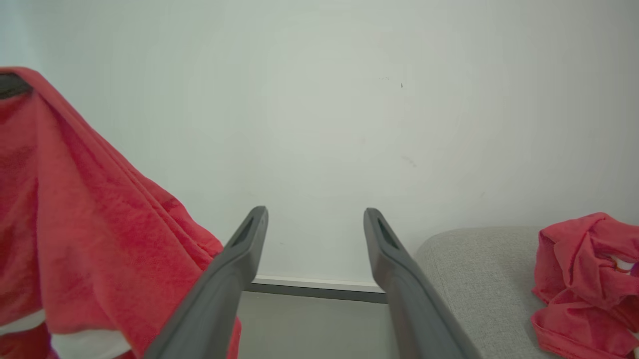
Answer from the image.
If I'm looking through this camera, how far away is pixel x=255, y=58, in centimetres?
52.6 centimetres.

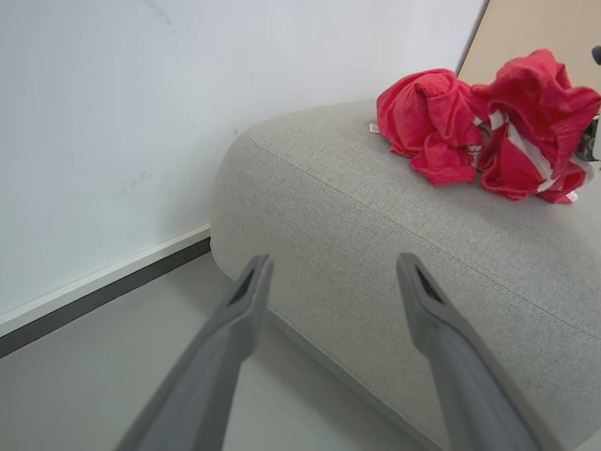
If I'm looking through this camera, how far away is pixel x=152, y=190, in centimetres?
51.2 centimetres.

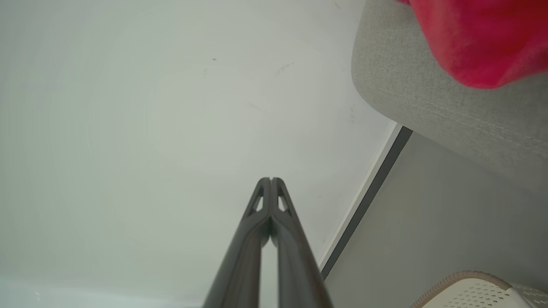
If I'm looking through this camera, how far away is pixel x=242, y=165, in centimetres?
62.5 centimetres.

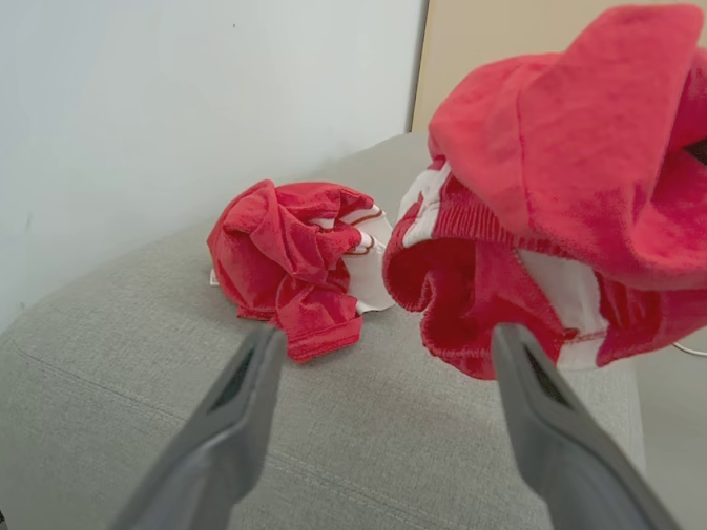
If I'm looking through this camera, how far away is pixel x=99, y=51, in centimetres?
59.8 centimetres.

